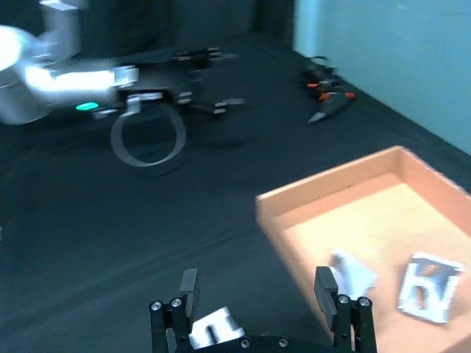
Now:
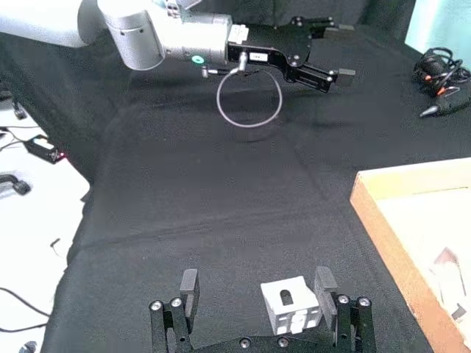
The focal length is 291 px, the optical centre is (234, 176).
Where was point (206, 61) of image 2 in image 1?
[95, 106]
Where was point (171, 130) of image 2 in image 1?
[75, 178]
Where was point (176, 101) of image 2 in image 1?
[76, 143]
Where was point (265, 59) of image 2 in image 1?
[156, 97]
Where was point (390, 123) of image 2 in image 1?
[286, 134]
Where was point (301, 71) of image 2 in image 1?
[192, 107]
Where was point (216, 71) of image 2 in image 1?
[110, 111]
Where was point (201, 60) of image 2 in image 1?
[88, 107]
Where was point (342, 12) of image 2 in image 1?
[233, 22]
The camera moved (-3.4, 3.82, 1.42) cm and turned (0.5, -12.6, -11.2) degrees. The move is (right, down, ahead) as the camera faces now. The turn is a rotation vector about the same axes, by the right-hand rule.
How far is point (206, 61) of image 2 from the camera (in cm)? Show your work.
In image 1: (95, 106)
Lens distortion: small
Without the rotation = (95, 106) rotated by (-0.5, 12.6, 11.2) degrees = (181, 96)
Shift in y = 96 − 61 = 35 px
Pixels from centre = 96 − 176 = -80 px
Depth = (focal length × move down − pixels from centre × move ahead) / shift = (291 × 3.82 − (-80) × 1.42) / 35 = (1111.62 − (-113.6)) / 35 = 1225.22 / 35 = 35.0 cm
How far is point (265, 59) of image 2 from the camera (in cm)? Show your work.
In image 1: (156, 97)
Lens distortion: small
Without the rotation = (156, 97) rotated by (-0.5, 12.6, 11.2) degrees = (237, 95)
Shift in y = 95 − 59 = 36 px
Pixels from centre = 95 − 176 = -81 px
Depth = (focal length × move down − pixels from centre × move ahead) / shift = (291 × 3.82 − (-81) × 1.42) / 36 = (1111.62 − (-115.02)) / 36 = 1226.64 / 36 = 34.1 cm
